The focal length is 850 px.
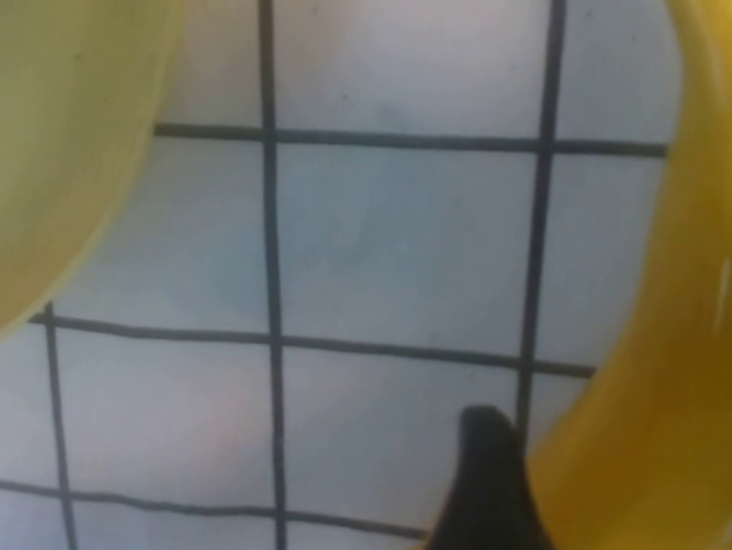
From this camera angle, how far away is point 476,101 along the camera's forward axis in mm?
159

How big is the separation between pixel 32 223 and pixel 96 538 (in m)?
0.08

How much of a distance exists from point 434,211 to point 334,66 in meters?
0.03

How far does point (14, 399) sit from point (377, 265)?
9.6 centimetres

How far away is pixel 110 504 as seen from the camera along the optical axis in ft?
0.67

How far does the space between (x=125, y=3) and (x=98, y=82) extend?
1.6 centimetres

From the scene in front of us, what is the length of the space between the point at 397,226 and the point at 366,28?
37 mm

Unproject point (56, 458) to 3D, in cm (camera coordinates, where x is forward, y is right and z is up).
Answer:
(20.2, -7.4, -4.4)

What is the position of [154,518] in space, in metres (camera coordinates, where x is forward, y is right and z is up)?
(0.202, -0.051, -0.058)

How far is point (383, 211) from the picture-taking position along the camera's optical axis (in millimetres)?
168

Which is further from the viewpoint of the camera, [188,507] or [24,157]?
[188,507]

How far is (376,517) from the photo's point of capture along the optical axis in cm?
18.8

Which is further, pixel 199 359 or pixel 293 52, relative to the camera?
pixel 199 359

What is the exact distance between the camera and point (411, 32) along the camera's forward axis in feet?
0.52

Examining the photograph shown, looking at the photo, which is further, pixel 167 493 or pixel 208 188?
pixel 167 493

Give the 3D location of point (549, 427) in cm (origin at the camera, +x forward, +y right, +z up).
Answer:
(17.3, 3.7, -3.1)

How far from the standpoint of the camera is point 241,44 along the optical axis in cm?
16.6

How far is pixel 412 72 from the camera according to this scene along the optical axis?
160 mm

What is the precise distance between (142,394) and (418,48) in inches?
3.85

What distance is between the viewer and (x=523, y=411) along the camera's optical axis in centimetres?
17.3

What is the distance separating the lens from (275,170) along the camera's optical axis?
0.17 metres
